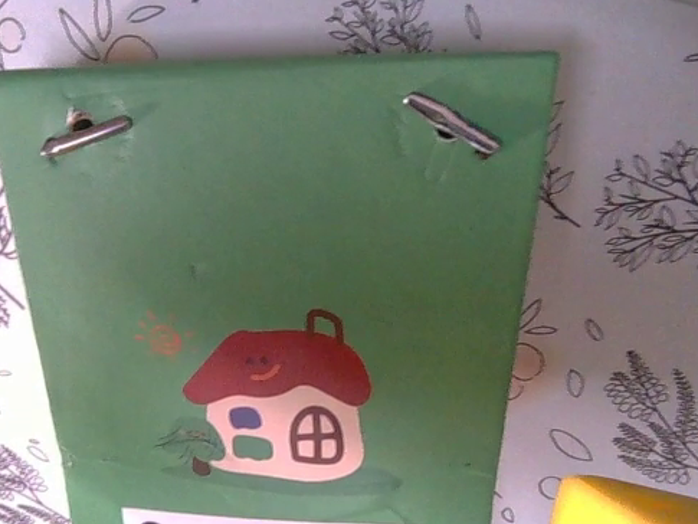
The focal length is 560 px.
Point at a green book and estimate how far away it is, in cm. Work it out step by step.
Location: (277, 249)
Edge pixels: (40, 352), (514, 345)
Size in pixels = √((514 - 40)² + (352 - 345)²) = 474 px
Actual size ≈ 8.8 cm
Distance = focal length · actual size / size in pixels = 560 · 8.8 / 474 = 10.4 cm
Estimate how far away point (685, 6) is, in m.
0.09
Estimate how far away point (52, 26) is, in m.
0.10
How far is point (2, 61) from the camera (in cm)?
10.8
